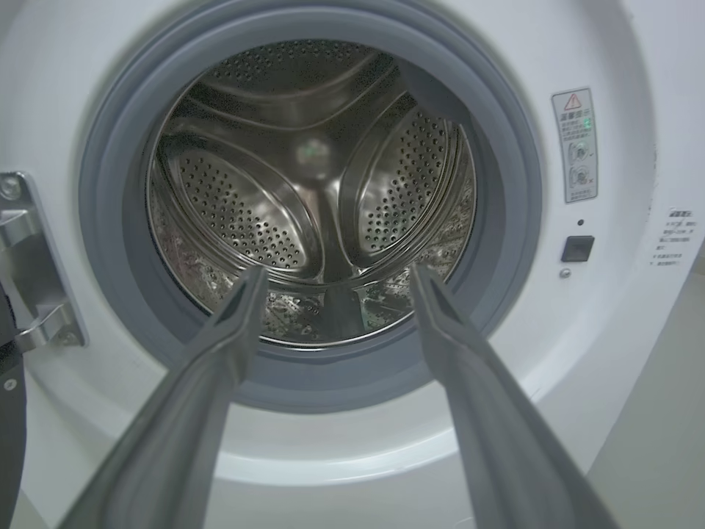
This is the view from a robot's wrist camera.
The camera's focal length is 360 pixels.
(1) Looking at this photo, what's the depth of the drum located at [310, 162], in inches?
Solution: 24.0 inches
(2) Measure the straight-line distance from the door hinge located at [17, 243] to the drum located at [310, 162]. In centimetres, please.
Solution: 43.2 centimetres
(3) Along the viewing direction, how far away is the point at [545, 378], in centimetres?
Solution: 34.0 centimetres
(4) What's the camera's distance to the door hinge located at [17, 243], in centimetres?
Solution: 24.0 centimetres
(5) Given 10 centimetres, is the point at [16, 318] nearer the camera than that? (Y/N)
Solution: N
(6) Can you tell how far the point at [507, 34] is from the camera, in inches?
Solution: 8.5 inches
